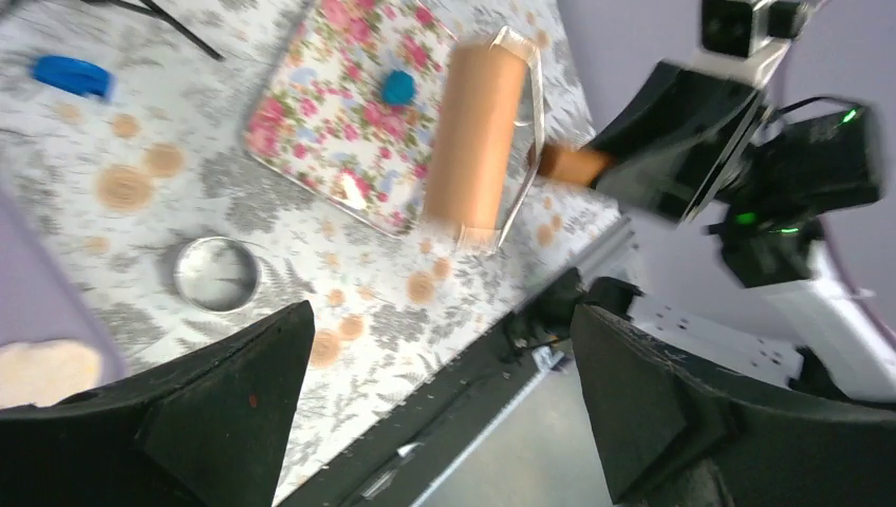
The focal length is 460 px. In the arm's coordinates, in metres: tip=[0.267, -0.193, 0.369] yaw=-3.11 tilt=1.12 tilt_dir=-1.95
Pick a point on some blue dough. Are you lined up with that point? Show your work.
Blue dough: pixel (399, 89)
Going straight down, the gripper lands at: (205, 305)
Gap right in the picture ~ 0.189 m
Gap up in the picture ~ 0.254 m
Picture right, in the arm's axes = (cos(yaw), sin(yaw)) = (cos(-3.11), sin(-3.11)) = (-1.000, -0.032)
Picture up, in the arm's axes = (-sin(yaw), cos(yaw)) = (0.032, -1.000)
Move = gap right * picture right + gap up * picture up = 0.189 * (-1.000, -0.032) + 0.254 * (0.032, -1.000) = (-0.181, -0.260) m
New position = tip + move = (0.267, -0.193) + (-0.181, -0.260) = (0.086, -0.453) m
Length of the move = sqrt((-0.181)**2 + (-0.260)**2) = 0.317 m
Lined up (within 0.02 m)? 0.317 >= 0.02, so no
